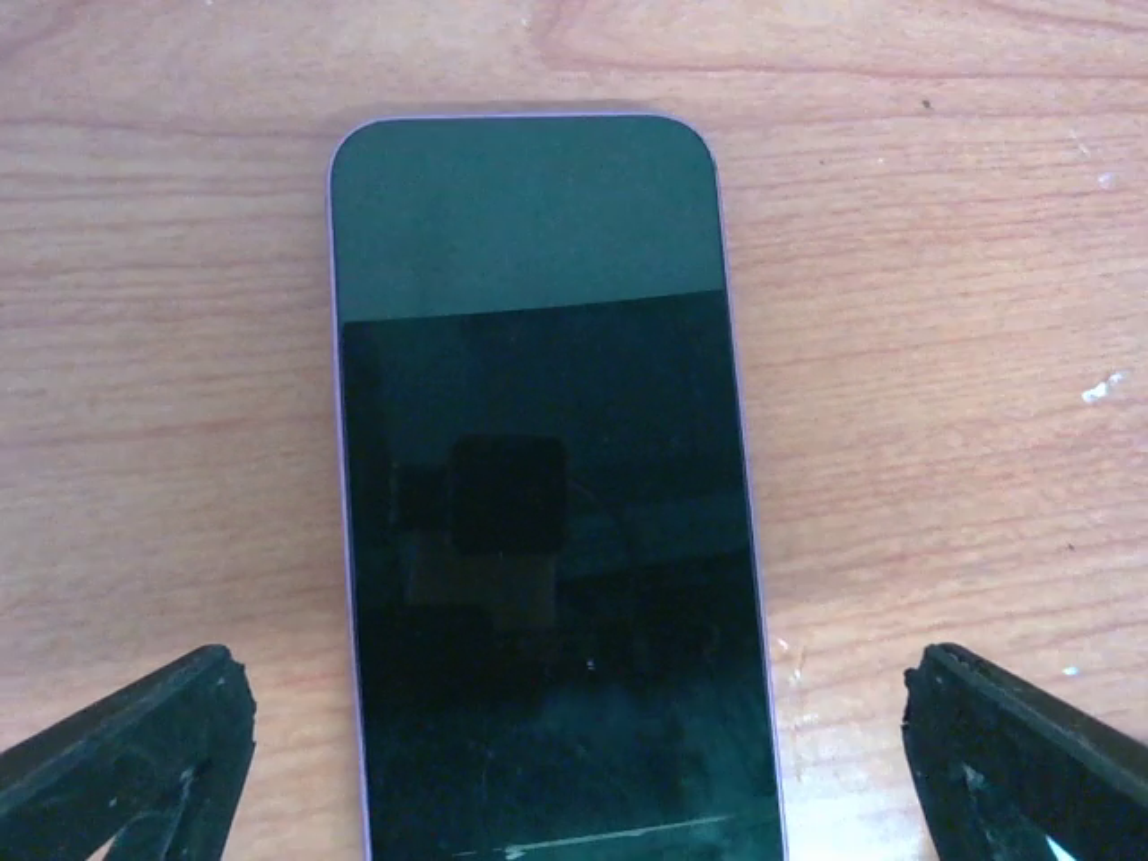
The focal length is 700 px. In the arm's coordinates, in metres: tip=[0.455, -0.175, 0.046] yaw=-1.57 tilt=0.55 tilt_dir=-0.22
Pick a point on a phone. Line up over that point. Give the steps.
Phone: pixel (551, 569)
Where the gripper would land: (557, 649)
Gap right in the picture ≈ -0.001 m
Gap up in the picture ≈ 0.014 m
Picture right, in the arm's axes = (cos(yaw), sin(yaw)) = (cos(-1.57), sin(-1.57)) = (0.001, -1.000)
Picture up, in the arm's axes = (-sin(yaw), cos(yaw)) = (1.000, 0.001)
Move = gap right × picture right + gap up × picture up = -0.001 × (0.001, -1.000) + 0.014 × (1.000, 0.001) = (0.014, 0.001) m
Target = tip + move = (0.455, -0.175) + (0.014, 0.001) = (0.469, -0.174) m
Distance to move = √(0.014² + 0.001²) = 0.014 m
Lined up before the move (within 0.02 m)? 0.014 < 0.02, so yes
